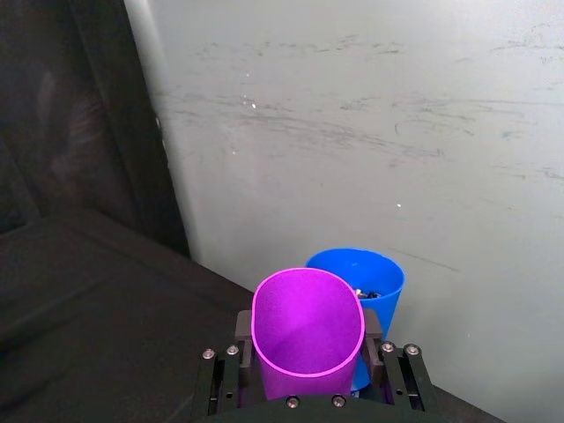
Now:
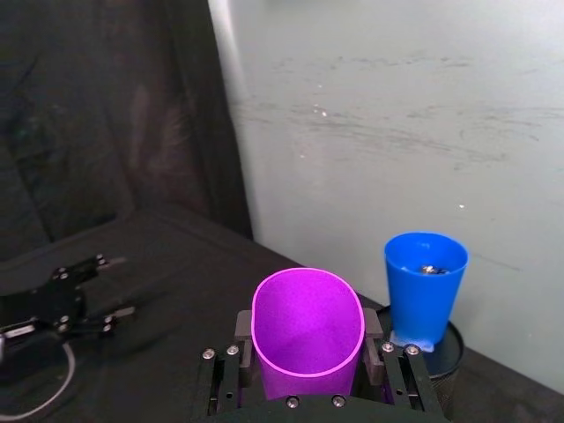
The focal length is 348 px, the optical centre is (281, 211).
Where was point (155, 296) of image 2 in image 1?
[46, 330]
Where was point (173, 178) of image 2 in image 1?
[85, 180]
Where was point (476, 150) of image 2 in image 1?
[411, 145]
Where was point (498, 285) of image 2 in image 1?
[437, 286]
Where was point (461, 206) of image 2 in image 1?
[399, 206]
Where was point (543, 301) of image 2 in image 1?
[480, 302]
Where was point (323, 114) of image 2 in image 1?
[253, 106]
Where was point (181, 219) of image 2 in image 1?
[94, 229]
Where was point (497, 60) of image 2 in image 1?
[429, 47]
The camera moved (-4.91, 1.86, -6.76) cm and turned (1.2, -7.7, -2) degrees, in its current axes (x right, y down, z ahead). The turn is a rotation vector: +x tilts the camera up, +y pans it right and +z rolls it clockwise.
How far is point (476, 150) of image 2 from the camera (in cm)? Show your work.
Match in image 1: (411, 145)
Lens distortion: small
With the camera's turn undone = (411, 145) rotated by (-1.2, 7.7, 2) degrees = (469, 154)
Parallax in x = 469 − 476 = -7 px, too small to triangulate
Depth by eye ≈ 55.6 cm
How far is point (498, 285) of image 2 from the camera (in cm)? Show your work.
Match in image 1: (437, 286)
Lens distortion: small
With the camera's turn undone = (437, 286) rotated by (-1.2, 7.7, 2) degrees = (495, 306)
Parallax in y = 306 − 285 = 21 px
Pixels from centre = 306 − 211 = 95 px
Depth = (focal length × move down − pixels from centre × move ahead) / parallax = (348 × 1.86 − 95 × (-6.76)) / 21 = (647.28 − (-642.2)) / 21 = 1289.48 / 21 = 61.4 cm
